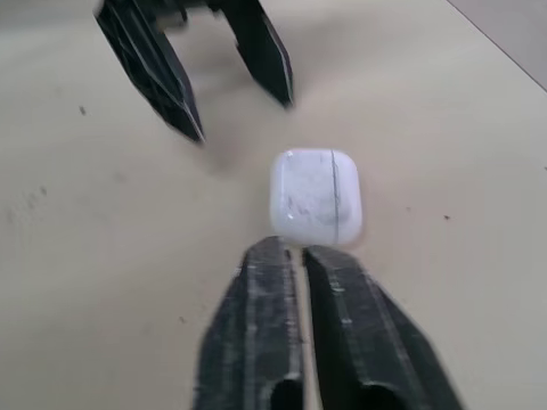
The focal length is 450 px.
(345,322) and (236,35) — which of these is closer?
(345,322)

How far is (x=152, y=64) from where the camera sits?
19.8cm

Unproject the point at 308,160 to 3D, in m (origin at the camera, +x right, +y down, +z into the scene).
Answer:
(0.018, -0.024, 0.234)

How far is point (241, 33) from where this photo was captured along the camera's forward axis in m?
0.256

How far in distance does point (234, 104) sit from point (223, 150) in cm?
3.4

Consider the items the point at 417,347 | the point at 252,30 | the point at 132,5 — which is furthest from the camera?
the point at 252,30

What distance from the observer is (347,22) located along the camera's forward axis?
297mm

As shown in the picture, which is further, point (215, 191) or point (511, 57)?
point (511, 57)

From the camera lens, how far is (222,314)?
7.0 centimetres

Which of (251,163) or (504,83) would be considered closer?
(251,163)

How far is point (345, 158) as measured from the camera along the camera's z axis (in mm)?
234

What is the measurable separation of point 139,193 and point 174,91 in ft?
0.178

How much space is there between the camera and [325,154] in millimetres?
236

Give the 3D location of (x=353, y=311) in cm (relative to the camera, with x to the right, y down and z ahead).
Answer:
(1.3, 1.7, 7.0)

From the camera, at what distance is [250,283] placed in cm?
7.6

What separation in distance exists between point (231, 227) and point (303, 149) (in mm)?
59

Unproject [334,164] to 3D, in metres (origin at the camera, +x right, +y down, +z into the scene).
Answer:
(0.032, -0.021, 0.231)

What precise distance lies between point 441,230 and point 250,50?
5.76 inches

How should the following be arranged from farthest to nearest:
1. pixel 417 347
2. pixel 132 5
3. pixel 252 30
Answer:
pixel 252 30, pixel 132 5, pixel 417 347

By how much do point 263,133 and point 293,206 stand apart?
0.048 meters

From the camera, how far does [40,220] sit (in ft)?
0.685

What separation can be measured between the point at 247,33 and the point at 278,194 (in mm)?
99

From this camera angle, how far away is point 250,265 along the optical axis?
81mm
